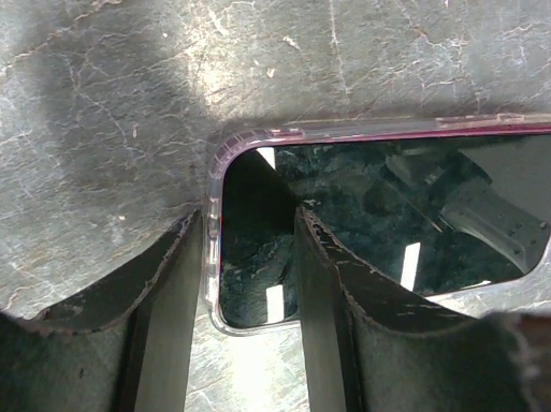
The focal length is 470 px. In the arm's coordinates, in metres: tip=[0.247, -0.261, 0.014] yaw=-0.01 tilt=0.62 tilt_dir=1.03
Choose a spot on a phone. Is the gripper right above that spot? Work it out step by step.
Phone: at (436, 192)
Going straight down, the gripper lands at: (246, 222)
Offset right in the image ≈ 0.071 m
Offset up in the image ≈ 0.002 m
Image right, in the arm's axes = (cos(yaw), sin(yaw)) = (cos(-0.01), sin(-0.01)) = (1.000, -0.010)
Image up, in the arm's axes = (-sin(yaw), cos(yaw)) = (0.010, 1.000)
Move = offset right · image right + offset up · image up = 0.071 · (1.000, -0.010) + 0.002 · (0.010, 1.000) = (0.071, 0.001) m
New position = tip + move = (0.247, -0.261) + (0.071, 0.001) = (0.318, -0.260) m
Length of the move = √(0.071² + 0.001²) = 0.071 m
Lined up (within 0.02 m)? 0.071 ≥ 0.02, so no
